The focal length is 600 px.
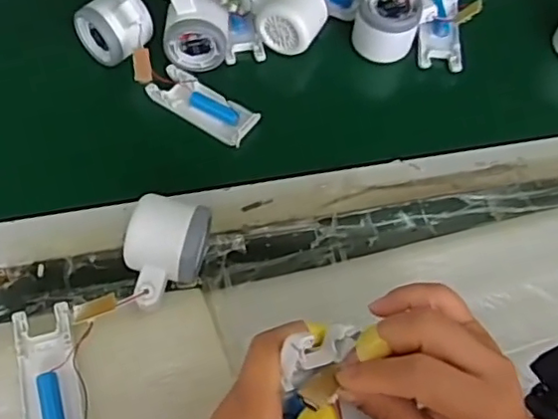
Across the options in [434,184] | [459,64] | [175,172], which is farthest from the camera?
[175,172]

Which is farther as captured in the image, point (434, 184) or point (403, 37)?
point (403, 37)

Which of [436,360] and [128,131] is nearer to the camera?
[436,360]

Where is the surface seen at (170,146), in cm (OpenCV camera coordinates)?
(-11.7, -6.8, 63.9)

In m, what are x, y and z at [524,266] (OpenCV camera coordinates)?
(0.189, 0.043, 0.482)

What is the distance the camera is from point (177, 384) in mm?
422

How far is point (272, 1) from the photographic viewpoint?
559 mm

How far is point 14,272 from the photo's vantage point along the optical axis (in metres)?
0.456

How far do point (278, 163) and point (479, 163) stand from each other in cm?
22.3

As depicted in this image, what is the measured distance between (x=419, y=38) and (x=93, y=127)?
34.6 centimetres

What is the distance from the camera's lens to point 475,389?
29.5 cm

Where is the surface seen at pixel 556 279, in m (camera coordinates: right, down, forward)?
(0.214, 0.053, 0.484)

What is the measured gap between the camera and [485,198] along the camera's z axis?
0.517 m

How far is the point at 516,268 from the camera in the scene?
481mm

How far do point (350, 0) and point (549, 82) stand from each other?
0.689 feet

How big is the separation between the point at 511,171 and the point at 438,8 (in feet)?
0.621

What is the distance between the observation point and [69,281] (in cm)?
46.2

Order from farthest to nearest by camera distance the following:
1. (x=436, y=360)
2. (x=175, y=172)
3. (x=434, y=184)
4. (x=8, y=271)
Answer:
(x=175, y=172)
(x=434, y=184)
(x=8, y=271)
(x=436, y=360)

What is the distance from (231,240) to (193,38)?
0.196m

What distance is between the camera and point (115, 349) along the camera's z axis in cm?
41.7

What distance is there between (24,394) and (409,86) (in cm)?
44.5

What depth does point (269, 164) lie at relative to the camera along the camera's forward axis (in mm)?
672

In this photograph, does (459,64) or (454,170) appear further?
(459,64)
